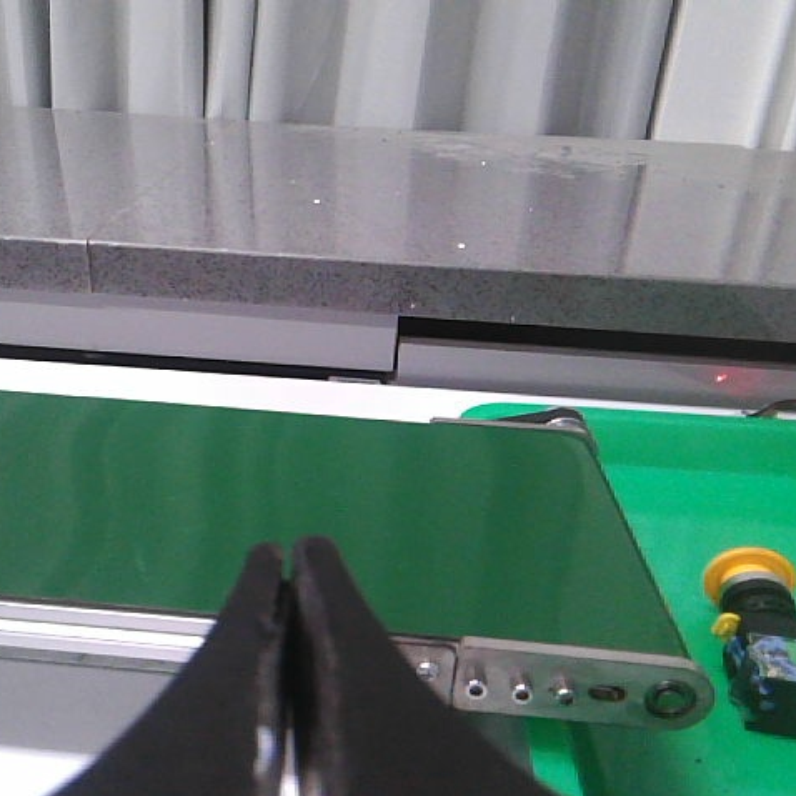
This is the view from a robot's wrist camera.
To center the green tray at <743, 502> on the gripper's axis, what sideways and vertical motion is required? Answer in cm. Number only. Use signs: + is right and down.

(23.8, 14.1)

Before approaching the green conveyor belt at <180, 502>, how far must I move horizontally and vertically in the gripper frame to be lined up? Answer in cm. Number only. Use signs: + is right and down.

(-4.5, 8.5)

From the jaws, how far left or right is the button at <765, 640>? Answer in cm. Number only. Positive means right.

17.7

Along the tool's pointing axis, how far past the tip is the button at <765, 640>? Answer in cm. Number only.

15.6

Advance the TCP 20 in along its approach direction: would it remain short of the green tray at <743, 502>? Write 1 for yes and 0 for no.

0

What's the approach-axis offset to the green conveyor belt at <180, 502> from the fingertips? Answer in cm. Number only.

18.5

